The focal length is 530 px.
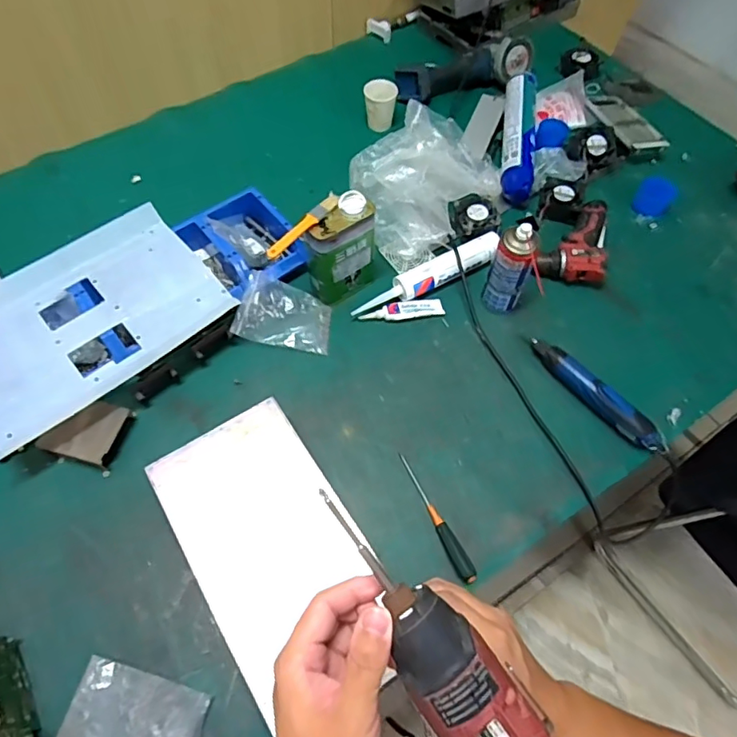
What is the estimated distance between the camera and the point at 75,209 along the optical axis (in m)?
1.074

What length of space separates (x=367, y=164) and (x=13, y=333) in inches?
28.16

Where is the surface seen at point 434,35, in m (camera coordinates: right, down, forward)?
(0.166, -0.838, 1.350)

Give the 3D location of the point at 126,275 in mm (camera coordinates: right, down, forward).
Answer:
(-413, -158, 902)

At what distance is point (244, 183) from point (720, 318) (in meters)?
1.002

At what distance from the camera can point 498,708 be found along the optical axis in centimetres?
29.4

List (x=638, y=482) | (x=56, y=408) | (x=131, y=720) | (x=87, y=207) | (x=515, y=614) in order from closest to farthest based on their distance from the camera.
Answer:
(x=131, y=720) < (x=56, y=408) < (x=87, y=207) < (x=515, y=614) < (x=638, y=482)

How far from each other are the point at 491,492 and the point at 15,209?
3.492ft

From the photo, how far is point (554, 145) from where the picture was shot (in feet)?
3.672

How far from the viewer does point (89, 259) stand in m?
0.924

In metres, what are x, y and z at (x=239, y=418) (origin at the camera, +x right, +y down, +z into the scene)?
(-0.190, 0.074, 0.775)

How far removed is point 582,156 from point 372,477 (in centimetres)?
80.8

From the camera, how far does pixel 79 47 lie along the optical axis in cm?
110.9

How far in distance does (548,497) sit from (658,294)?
1.710ft

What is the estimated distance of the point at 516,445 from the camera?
844 millimetres

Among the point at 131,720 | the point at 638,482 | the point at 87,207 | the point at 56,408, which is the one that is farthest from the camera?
the point at 638,482

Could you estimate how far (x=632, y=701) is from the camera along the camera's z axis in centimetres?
132.2

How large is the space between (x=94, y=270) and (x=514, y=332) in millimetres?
738

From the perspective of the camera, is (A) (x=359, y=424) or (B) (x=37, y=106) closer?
(A) (x=359, y=424)

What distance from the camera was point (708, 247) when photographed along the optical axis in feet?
3.441

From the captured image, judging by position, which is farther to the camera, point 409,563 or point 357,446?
point 357,446

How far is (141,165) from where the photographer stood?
1.145 m

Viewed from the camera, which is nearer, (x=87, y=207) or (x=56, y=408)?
(x=56, y=408)
